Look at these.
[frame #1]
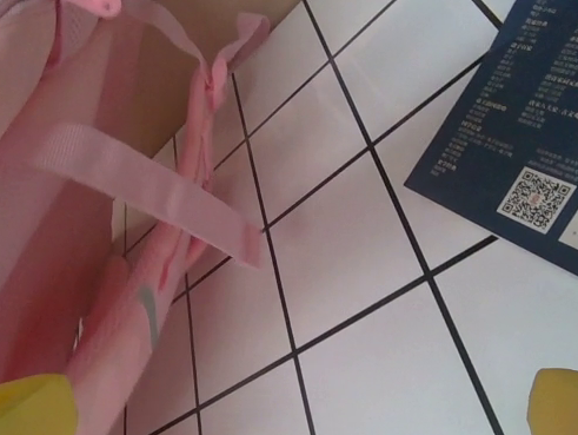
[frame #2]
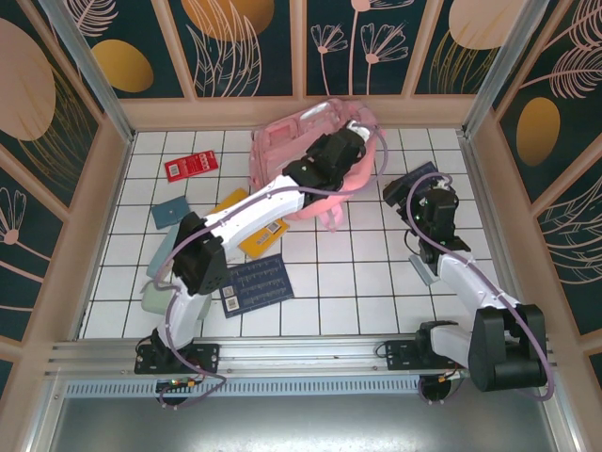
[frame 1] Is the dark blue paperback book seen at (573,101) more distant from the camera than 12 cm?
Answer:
Yes.
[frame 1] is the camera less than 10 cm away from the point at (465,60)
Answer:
No.
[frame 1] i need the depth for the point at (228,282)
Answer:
36.1 cm.
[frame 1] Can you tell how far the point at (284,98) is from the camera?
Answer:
39.1 cm.
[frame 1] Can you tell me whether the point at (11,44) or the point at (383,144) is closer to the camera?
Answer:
The point at (11,44).
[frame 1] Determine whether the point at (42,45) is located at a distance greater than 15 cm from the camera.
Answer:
Yes.
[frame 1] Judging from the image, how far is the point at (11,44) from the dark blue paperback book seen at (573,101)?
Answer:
24.4 cm.
